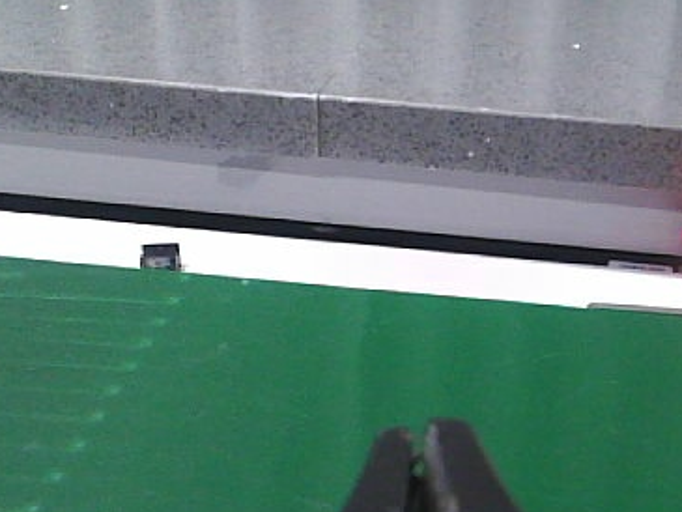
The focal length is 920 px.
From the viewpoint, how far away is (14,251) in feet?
1.852

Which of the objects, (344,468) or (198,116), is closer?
(344,468)

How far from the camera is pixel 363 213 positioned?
1.874 feet

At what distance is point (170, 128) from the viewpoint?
55.1cm

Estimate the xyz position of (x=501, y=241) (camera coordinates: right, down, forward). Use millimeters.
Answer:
(99, -9, 563)

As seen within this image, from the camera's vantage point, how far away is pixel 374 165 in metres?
0.547

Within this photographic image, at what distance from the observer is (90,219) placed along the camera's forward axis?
0.607m

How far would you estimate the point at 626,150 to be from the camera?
49.7cm

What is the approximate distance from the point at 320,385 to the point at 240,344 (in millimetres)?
40

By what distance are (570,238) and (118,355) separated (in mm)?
306

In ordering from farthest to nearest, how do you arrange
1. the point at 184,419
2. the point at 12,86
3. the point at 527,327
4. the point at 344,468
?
1. the point at 12,86
2. the point at 527,327
3. the point at 184,419
4. the point at 344,468

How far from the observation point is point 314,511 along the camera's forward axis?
0.882ft

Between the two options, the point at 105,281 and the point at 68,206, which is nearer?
the point at 105,281

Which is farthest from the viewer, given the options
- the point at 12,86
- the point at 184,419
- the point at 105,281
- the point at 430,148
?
the point at 12,86

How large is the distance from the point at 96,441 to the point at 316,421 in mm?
69

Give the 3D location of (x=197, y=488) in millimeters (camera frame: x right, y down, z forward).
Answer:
(-42, 69, 279)

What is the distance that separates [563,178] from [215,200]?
0.714 feet

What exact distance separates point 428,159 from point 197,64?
15.8 cm

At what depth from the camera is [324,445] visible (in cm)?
29.5

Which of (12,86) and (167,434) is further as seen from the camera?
(12,86)

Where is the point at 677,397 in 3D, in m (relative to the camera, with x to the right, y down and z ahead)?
(0.118, 0.050, 0.317)

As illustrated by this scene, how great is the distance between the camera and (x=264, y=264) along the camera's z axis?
1.805 ft

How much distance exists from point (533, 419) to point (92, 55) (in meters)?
0.396
